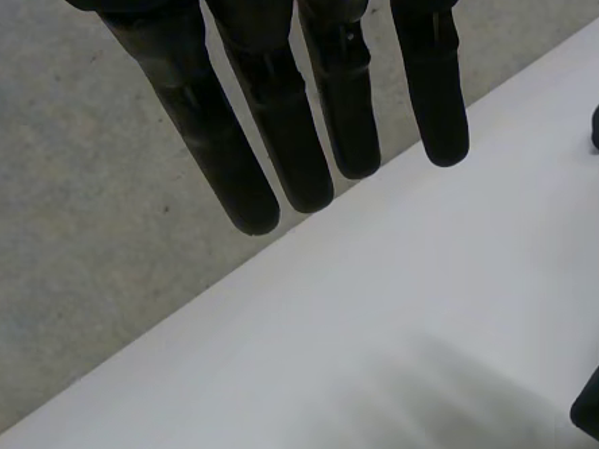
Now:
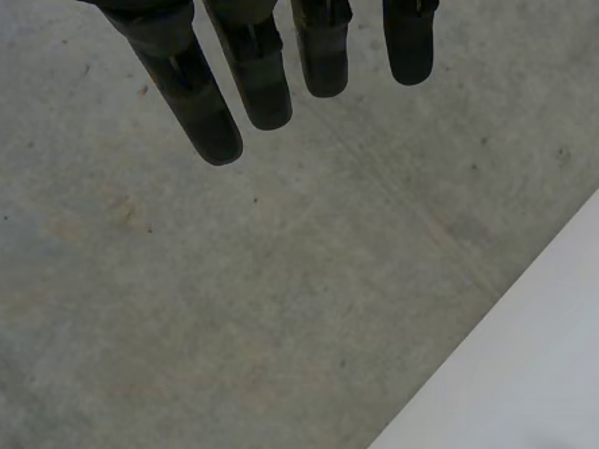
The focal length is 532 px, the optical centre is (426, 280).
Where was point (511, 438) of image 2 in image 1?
[330, 300]
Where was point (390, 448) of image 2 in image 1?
[203, 308]
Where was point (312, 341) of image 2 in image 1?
[132, 175]
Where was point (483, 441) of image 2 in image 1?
[301, 302]
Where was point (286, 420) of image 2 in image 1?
[84, 257]
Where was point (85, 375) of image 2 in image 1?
out of view
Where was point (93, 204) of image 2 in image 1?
out of view
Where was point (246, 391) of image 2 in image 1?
[36, 213]
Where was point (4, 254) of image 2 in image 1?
out of view
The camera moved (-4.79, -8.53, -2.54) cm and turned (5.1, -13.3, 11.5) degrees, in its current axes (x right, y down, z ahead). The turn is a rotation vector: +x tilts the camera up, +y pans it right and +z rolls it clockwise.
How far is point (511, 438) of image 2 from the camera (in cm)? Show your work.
Match in image 1: (330, 300)
Lens distortion: small
With the camera's turn undone = (330, 300) rotated by (-5.1, 13.3, -11.5) degrees = (464, 353)
Parallax in y = 353 - 438 = -85 px
Pixels from centre = 353 - 280 = 73 px
Depth = (focal length × move down - pixels from centre × move ahead) / parallax = (532 × (-8.53) - 73 × (-2.54)) / (-85) = (-4537.96 - (-185.42)) / (-85) = -4352.54 / (-85) = 51.2 cm
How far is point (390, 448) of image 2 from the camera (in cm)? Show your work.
Match in image 1: (203, 308)
Lens distortion: small
With the camera's turn undone = (203, 308) rotated by (-5.1, 13.3, -11.5) degrees = (349, 382)
Parallax in y = 382 - 448 = -66 px
Pixels from centre = 382 - 280 = 102 px
Depth = (focal length × move down - pixels from centre × move ahead) / parallax = (532 × (-8.53) - 102 × (-2.54)) / (-66) = (-4537.96 - (-259.08)) / (-66) = -4278.88 / (-66) = 64.8 cm
